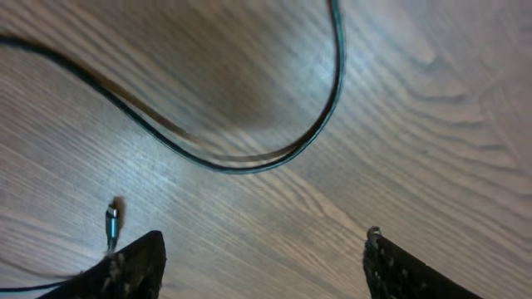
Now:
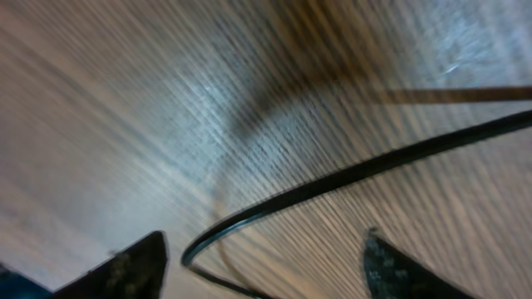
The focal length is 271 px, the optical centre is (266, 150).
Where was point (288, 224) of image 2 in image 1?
[57, 206]
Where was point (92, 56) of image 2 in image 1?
out of view
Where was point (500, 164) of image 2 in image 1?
[124, 130]
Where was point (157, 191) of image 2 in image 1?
out of view
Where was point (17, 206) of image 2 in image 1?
out of view
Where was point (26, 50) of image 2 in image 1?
out of view
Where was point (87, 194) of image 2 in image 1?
out of view
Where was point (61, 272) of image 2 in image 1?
out of view
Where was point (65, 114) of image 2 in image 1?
out of view
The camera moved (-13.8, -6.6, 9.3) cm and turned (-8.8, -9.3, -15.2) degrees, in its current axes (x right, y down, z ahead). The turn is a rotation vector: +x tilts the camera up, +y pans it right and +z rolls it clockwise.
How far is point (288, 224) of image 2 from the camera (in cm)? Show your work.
Match in image 1: (57, 206)
Lens distortion: small
Without the rotation = (57, 206) rotated by (8.8, 9.3, 15.2) degrees = (119, 116)
Parallax in x = 119 − 288 = -169 px
Pixels from centre = 119 − 266 = -147 px
Depth = (focal length × move right − pixels from centre × move ahead) ÷ parallax = (271 × (-13.8) − (-147) × 9.3) ÷ (-169) = (-3739.8 − (-1367.1)) ÷ (-169) = -2372.7 ÷ (-169) = 14.0 cm
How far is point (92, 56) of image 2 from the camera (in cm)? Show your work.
Match in image 1: out of view, so can't triangulate
Estimated depth ≈ 10.4 cm
